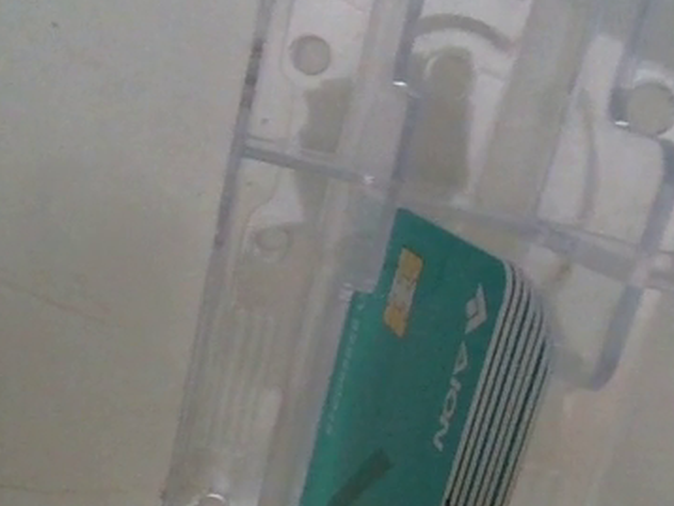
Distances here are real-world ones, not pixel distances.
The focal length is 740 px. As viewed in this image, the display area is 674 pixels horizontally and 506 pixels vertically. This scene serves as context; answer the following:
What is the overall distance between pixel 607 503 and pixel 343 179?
0.090 metres

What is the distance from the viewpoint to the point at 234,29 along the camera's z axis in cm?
14.3

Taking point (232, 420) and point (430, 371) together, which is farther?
point (232, 420)

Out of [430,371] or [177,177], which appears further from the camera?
[177,177]

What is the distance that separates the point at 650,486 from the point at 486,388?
98 millimetres

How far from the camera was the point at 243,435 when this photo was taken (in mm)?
158

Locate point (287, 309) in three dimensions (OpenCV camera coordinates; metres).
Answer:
(-0.010, 0.012, 0.152)

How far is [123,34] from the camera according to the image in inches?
5.68

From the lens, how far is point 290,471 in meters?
0.159

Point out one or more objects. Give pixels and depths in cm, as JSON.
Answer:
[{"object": "green cards", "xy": [418, 505], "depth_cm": 8.6}]

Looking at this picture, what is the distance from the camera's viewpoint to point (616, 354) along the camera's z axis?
0.151 metres

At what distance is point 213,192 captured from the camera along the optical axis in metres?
0.149

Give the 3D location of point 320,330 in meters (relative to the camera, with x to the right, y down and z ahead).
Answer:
(-0.003, 0.016, 0.153)

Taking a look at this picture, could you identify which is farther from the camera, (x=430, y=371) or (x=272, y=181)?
(x=272, y=181)

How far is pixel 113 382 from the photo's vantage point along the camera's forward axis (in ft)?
0.515

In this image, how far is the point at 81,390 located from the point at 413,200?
8.2 centimetres

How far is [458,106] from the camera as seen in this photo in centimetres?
14.4

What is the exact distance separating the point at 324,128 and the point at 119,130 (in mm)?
41
